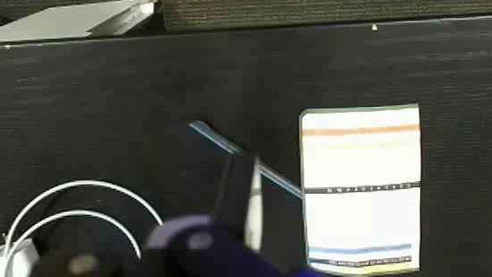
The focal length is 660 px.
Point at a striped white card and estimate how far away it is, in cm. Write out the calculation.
Location: (362, 194)
Endpoints: (358, 107), (366, 276)
Size in the image = sqrt((366 - 358)**2 + (276 - 107)**2) = 169 px
True size ~ 15.5 cm
Distance = focal length * true size / size in the image = 660 * 15.5 / 169 = 60.5 cm
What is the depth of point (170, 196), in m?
0.566
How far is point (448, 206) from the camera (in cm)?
57.8
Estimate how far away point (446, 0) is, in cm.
140.2
